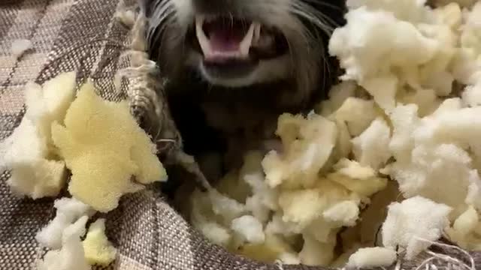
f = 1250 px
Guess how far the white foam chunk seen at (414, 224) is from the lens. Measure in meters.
It's 0.783 m away.
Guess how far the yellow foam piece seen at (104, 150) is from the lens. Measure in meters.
It's 0.809 m away.
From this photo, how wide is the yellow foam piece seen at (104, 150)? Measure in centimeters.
7.1 cm wide.
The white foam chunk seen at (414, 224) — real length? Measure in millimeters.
It's 47 mm long.
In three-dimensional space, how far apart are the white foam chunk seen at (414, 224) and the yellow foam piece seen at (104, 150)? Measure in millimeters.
Close to 204 mm.
